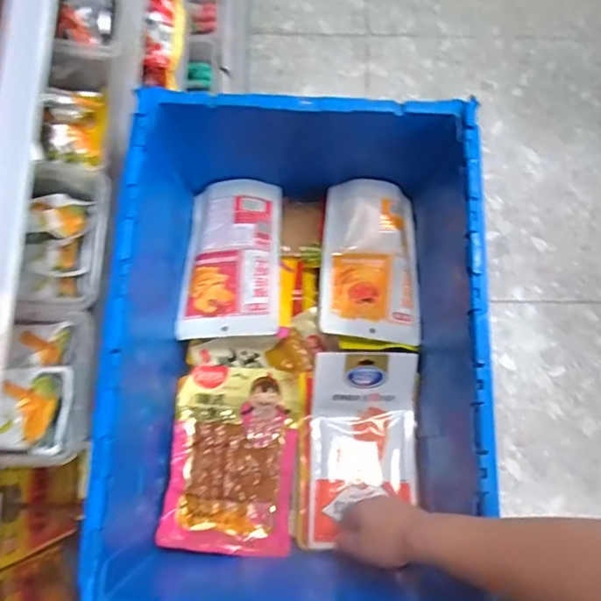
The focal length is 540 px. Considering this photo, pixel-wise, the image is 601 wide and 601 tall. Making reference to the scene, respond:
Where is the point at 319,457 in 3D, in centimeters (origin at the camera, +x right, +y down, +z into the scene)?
(2.6, 21.5, 74.5)

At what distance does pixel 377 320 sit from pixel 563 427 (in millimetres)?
782

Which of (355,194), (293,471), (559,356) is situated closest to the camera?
(293,471)

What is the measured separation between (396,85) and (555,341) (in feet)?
2.610

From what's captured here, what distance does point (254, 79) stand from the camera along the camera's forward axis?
1442mm

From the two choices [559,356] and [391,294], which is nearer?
[391,294]

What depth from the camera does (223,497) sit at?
727 mm

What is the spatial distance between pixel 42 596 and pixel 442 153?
3.026 feet

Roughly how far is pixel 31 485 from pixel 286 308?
20.04 inches

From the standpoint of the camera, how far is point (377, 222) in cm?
78.4

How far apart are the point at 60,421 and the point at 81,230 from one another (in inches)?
8.26

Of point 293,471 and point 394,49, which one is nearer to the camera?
point 293,471

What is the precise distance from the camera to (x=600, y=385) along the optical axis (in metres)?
1.309

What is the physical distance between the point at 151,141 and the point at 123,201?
0.304 ft

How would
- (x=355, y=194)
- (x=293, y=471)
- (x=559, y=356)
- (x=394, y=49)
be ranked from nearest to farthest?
(x=293, y=471), (x=355, y=194), (x=559, y=356), (x=394, y=49)

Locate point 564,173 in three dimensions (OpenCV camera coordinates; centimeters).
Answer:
(67.8, -32.5, 139.8)

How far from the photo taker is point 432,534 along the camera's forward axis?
52.0 centimetres

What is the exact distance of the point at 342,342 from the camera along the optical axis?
750 millimetres

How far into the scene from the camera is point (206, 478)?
733mm

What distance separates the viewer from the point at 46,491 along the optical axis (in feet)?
2.937

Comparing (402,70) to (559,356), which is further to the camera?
(402,70)

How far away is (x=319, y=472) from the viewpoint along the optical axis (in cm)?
73.6

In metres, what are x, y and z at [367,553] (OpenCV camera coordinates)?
(0.073, 0.275, 0.592)
